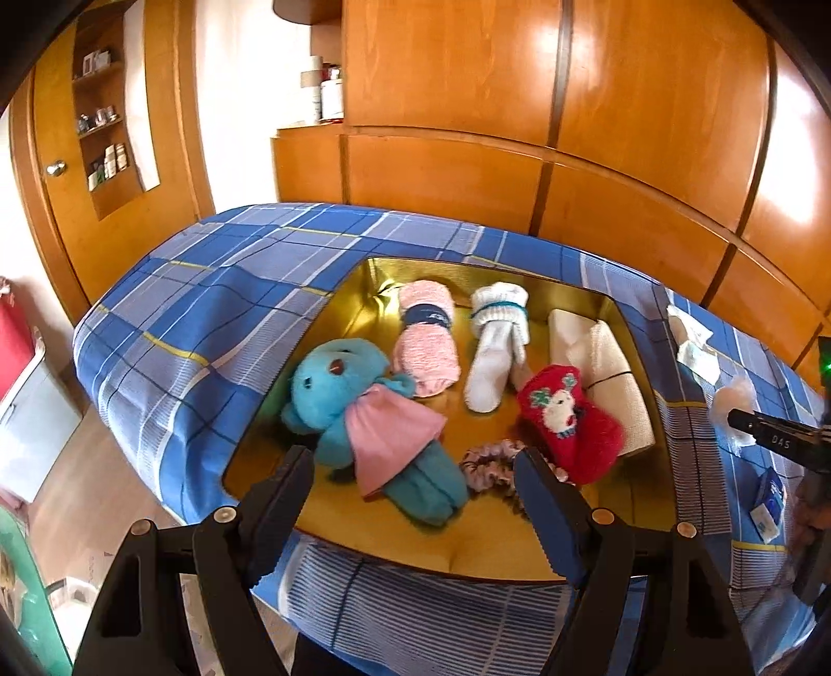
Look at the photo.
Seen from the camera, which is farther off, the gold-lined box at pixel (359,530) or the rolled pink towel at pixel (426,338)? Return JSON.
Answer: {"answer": "rolled pink towel"}
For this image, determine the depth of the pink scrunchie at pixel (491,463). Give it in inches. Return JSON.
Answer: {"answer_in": 8}
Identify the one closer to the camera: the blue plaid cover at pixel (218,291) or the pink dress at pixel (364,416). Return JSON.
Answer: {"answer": "pink dress"}
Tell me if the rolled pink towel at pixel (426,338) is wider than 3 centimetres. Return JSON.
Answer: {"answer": true}
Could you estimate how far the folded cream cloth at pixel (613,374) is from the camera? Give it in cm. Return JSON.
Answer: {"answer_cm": 21}
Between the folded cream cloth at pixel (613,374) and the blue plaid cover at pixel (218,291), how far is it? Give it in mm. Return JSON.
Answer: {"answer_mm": 435}
